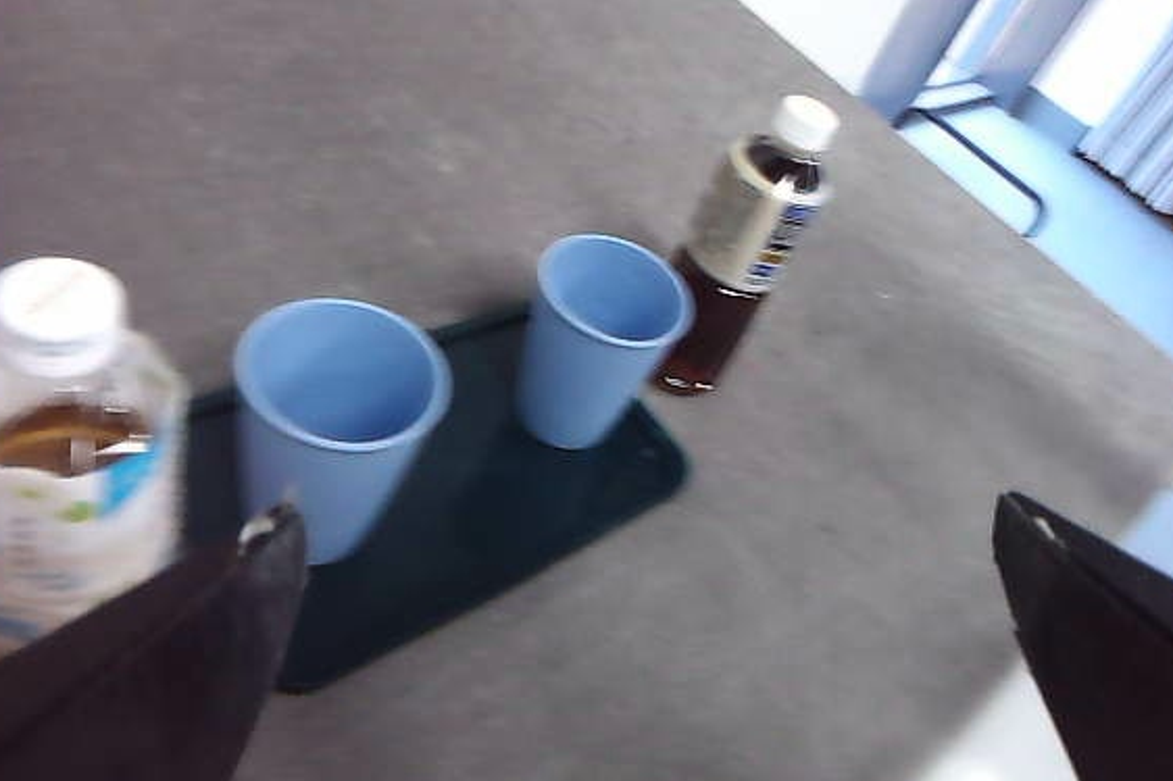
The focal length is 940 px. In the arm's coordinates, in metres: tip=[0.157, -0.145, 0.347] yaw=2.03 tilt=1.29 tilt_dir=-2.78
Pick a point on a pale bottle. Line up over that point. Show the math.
Pale bottle: pixel (55, 423)
Going straight down, the gripper lands: below the picture
Gap right in the picture ≈ -0.132 m
Gap up in the picture ≈ 0.113 m
Picture right, in the arm's axes = (cos(yaw), sin(yaw)) = (cos(2.03), sin(2.03)) = (-0.443, 0.896)
Picture up, in the arm's axes = (-sin(yaw), cos(yaw)) = (-0.896, -0.443)
Move = gap right * picture right + gap up * picture up = -0.132 * (-0.443, 0.896) + 0.113 * (-0.896, -0.443) = (-0.043, -0.168) m
New position = tip + move = (0.157, -0.145) + (-0.043, -0.168) = (0.114, -0.313) m
Length of the move = sqrt((-0.043)^2 + (-0.168)^2) = 0.173 m
Already lined up (within 0.02 m)? 0.173 >= 0.02, so no
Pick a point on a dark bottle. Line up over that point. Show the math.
Dark bottle: pixel (746, 236)
Going straight down, the gripper lands: below the picture
Gap right in the picture ≈ 0.113 m
Gap up in the picture ≈ 0.371 m
Picture right, in the arm's axes = (cos(yaw), sin(yaw)) = (cos(2.03), sin(2.03)) = (-0.443, 0.896)
Picture up, in the arm's axes = (-sin(yaw), cos(yaw)) = (-0.896, -0.443)
Move = gap right * picture right + gap up * picture up = 0.113 * (-0.443, 0.896) + 0.371 * (-0.896, -0.443) = (-0.382, -0.063) m
New position = tip + move = (0.157, -0.145) + (-0.382, -0.063) = (-0.225, -0.208) m
Length of the move = sqrt((-0.382)^2 + (-0.063)^2) = 0.387 m
Already lined up (within 0.02 m)? 0.387 >= 0.02, so no
